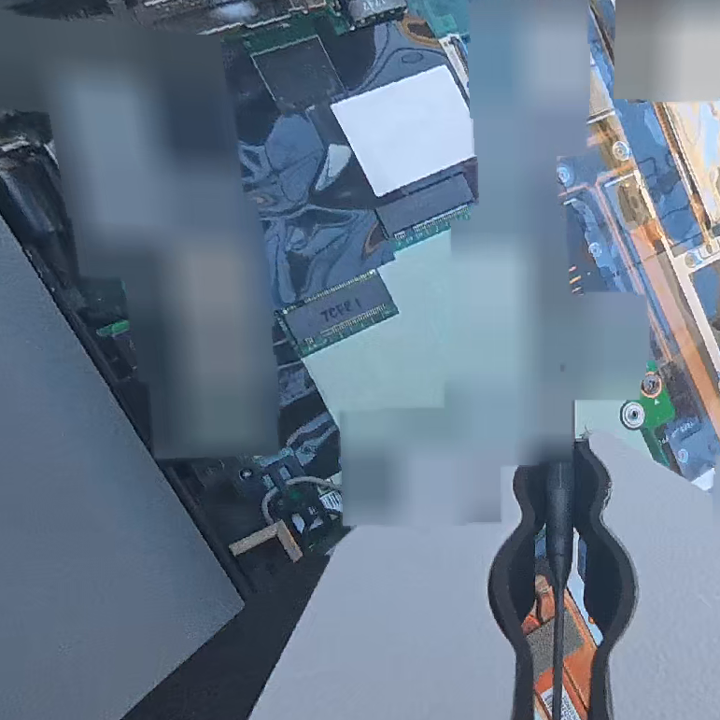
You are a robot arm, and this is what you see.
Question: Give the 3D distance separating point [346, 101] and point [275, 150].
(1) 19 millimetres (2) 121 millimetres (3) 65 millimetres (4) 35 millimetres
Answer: 1

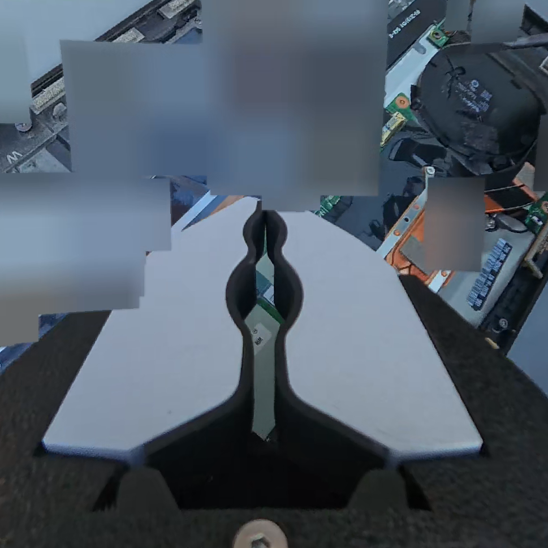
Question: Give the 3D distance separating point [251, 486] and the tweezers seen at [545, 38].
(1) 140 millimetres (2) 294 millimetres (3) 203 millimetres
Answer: 3

